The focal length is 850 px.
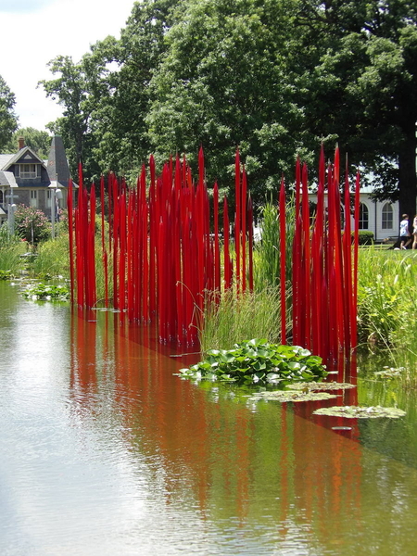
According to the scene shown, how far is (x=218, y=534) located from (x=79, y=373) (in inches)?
155

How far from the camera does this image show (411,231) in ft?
86.2

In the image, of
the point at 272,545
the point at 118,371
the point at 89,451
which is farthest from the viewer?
the point at 118,371

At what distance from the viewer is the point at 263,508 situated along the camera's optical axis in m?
3.85

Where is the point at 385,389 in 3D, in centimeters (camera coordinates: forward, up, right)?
(653, -86, 135)

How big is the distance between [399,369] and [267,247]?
8.90 feet

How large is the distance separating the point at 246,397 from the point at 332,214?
1.85 metres

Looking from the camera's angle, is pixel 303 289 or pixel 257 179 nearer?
pixel 303 289

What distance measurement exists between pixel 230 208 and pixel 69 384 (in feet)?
71.8

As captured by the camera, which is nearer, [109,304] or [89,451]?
[89,451]

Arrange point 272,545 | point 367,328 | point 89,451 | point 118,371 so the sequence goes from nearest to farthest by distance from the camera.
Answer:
point 272,545 < point 89,451 < point 118,371 < point 367,328

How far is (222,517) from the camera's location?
373cm

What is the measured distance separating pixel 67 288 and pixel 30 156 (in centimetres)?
5364

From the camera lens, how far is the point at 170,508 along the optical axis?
12.7ft

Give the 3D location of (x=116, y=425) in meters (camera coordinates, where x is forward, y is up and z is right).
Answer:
(5.41, -0.94, -0.59)

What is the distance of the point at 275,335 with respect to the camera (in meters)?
8.04

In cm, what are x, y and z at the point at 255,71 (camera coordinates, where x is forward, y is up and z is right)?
(2744, 664, 151)

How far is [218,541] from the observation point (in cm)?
345

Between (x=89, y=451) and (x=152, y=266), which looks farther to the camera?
(x=152, y=266)

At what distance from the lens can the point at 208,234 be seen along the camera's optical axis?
8.60m

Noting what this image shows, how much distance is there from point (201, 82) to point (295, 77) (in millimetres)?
3007

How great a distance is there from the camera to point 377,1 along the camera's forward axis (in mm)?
27062

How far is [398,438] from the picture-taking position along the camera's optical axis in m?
5.03
